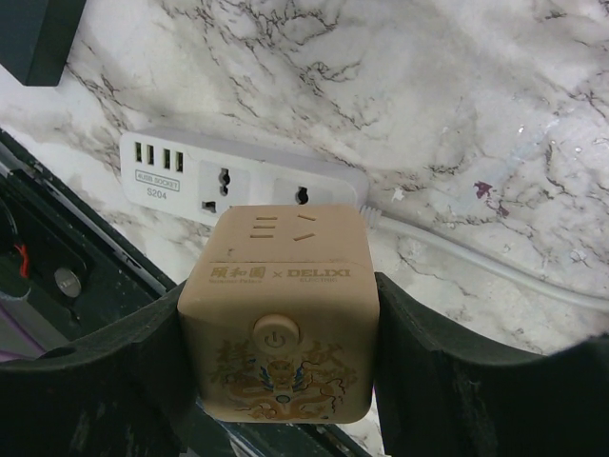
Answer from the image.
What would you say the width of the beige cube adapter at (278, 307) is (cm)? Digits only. 5.2
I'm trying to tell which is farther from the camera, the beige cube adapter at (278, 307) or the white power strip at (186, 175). white power strip
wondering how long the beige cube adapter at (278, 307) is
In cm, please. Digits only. 7.4
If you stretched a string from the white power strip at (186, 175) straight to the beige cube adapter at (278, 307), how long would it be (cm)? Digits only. 15.8
